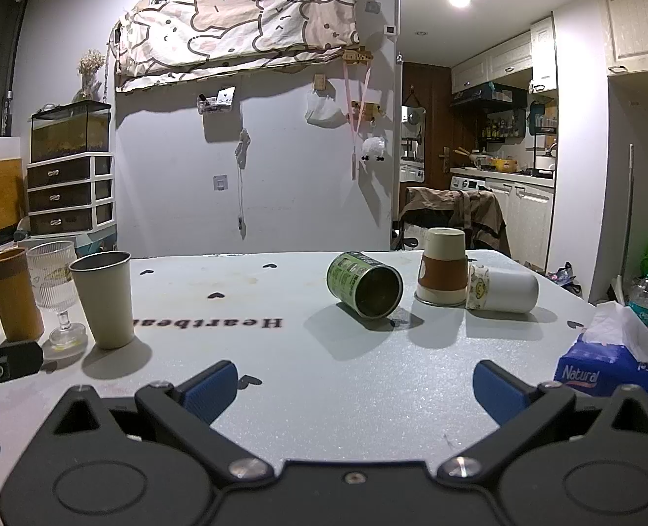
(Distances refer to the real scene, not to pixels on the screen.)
The Euclidean distance from the point at (593, 153) to the point at (102, 208) measures 221 centimeters.
Out of the point at (177, 418) and the point at (213, 144), closest to the camera is the point at (177, 418).
From where the picture was taken, the point at (570, 47) is about 139 centimeters away.
The point at (102, 208) is at a depth of 121 centimeters.
The distance between the lens and the point at (372, 49) is 121 centimeters.
The distance between the lens and the point at (282, 158) is 133 centimeters.
The photo places the point at (593, 153) at a depth of 139 centimeters.
